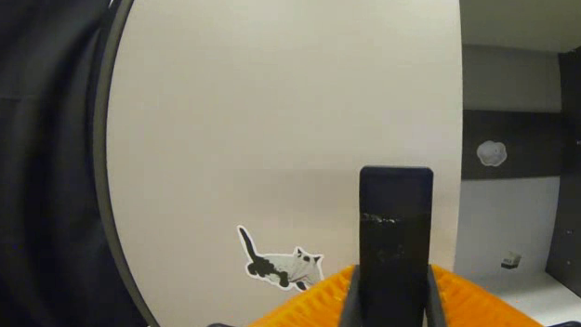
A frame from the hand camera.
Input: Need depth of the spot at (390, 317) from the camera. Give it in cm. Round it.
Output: 12 cm
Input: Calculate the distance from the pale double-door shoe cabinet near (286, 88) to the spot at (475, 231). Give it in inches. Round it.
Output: 17 in
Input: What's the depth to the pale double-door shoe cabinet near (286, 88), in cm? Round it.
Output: 16 cm
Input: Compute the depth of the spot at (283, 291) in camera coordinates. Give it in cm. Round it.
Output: 18 cm
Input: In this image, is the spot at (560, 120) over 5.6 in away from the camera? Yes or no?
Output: yes
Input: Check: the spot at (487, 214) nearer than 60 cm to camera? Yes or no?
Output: yes
